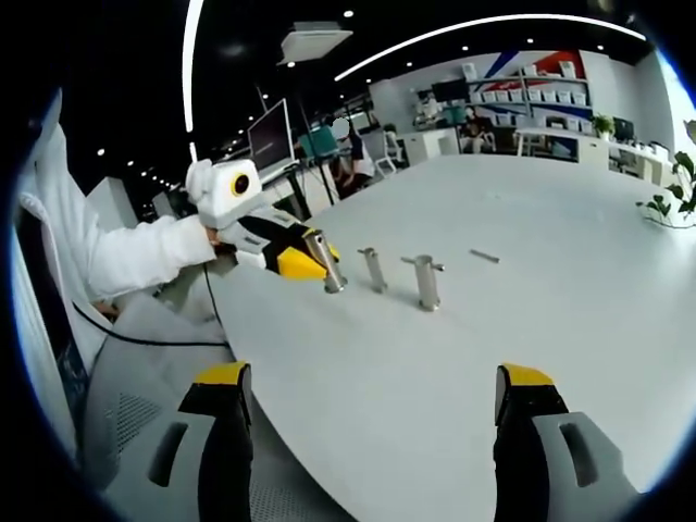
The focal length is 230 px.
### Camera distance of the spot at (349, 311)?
Around 29.8 centimeters.

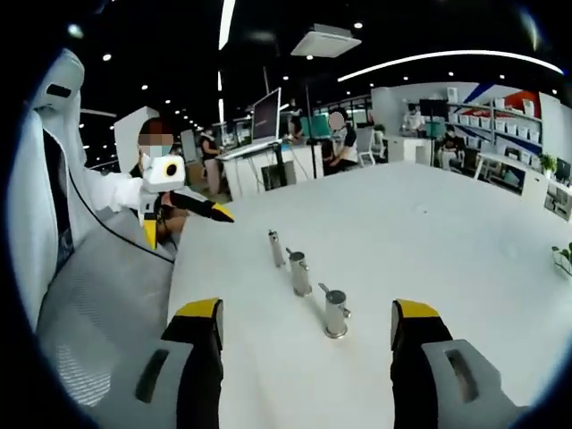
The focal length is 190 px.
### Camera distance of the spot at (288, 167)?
Around 231.0 centimeters.

